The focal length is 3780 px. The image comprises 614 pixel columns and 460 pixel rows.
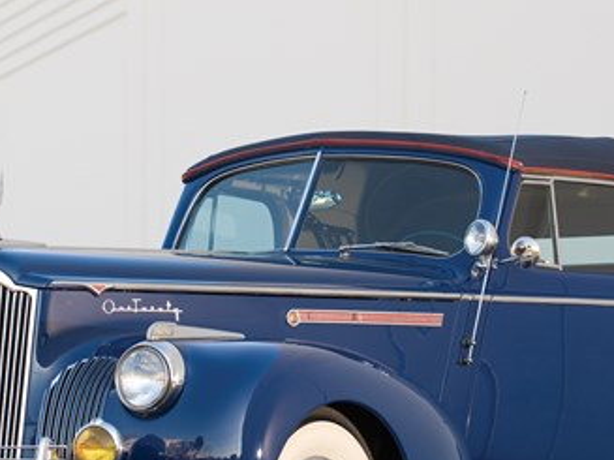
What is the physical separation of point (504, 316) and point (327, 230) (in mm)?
948

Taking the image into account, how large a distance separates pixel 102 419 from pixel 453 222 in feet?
8.69

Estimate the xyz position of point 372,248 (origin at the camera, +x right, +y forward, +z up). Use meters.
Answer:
(0.24, 13.81, -0.07)

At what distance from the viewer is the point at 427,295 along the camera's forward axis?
13083mm

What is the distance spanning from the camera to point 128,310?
41.1ft

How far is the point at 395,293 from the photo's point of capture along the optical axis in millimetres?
12973

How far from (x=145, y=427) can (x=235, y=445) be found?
0.37 metres

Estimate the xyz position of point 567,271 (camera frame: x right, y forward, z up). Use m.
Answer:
(0.97, 13.98, -0.15)

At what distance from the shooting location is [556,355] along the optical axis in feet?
45.0

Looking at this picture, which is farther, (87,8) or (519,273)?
(87,8)

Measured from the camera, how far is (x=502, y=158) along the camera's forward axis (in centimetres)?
1407

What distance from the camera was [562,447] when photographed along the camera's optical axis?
44.9ft

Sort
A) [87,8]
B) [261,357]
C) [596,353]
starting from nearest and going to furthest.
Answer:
[261,357]
[596,353]
[87,8]

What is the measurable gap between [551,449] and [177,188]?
49.9ft

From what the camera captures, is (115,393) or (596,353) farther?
(596,353)

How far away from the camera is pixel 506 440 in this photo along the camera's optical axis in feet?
43.8

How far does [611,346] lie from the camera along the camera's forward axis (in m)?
14.0

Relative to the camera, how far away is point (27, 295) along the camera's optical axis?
491 inches

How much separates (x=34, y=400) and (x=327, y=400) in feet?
3.49

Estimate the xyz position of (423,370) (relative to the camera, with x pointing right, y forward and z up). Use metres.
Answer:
(0.40, 12.94, -0.48)

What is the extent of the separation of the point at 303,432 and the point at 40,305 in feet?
3.78

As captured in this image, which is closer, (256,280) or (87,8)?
(256,280)

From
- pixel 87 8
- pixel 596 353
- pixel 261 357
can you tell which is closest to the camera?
pixel 261 357
